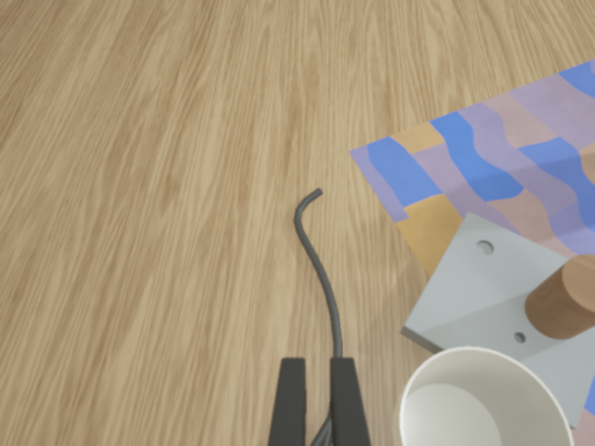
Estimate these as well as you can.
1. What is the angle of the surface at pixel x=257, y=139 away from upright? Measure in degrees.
90
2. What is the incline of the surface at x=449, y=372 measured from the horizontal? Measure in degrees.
84
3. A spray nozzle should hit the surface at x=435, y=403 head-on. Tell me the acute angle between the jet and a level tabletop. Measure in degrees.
90
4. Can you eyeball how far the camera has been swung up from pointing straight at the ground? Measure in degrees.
31
